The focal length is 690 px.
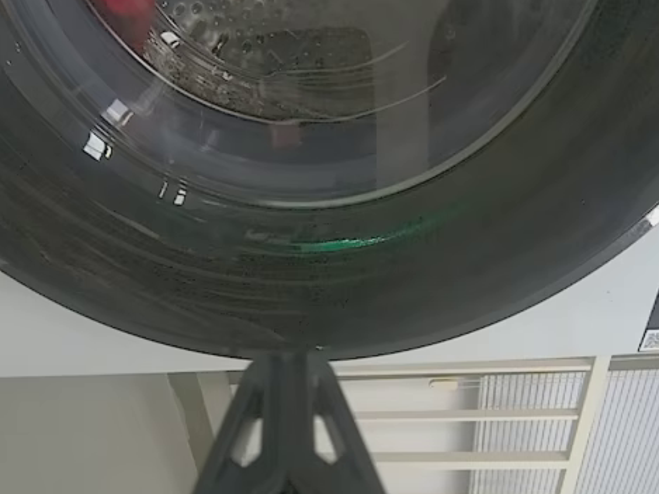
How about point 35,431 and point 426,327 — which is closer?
point 426,327

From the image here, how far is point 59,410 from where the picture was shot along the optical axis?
3.407 ft

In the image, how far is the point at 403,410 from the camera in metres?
1.591

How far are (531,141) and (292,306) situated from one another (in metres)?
0.163

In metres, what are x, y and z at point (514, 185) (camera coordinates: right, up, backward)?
(0.100, 0.032, -0.375)

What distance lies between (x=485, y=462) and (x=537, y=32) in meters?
1.439

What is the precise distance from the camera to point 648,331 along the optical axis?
18.71 inches

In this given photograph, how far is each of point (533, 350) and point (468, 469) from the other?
128.2 cm

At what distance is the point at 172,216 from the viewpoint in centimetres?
39.2

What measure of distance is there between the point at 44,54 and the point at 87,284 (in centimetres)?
13.2

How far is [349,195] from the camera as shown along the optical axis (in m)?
0.395

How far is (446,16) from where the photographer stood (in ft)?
1.285

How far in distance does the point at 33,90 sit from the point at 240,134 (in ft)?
0.400

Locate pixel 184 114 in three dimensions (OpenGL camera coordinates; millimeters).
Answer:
(-88, 81, -420)

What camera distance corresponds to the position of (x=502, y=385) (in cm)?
154.7

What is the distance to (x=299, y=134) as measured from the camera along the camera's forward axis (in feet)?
1.374

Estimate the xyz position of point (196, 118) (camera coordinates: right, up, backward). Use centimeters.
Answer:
(-8.2, 7.8, -42.0)

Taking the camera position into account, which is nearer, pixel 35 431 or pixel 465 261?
pixel 465 261

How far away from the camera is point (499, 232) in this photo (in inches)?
15.17

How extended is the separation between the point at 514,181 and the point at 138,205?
0.209m
